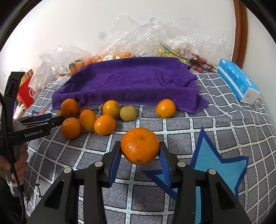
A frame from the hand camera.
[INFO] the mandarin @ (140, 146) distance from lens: 0.097 m
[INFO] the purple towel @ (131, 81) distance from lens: 0.274 m
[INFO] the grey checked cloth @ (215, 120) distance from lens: 0.144 m
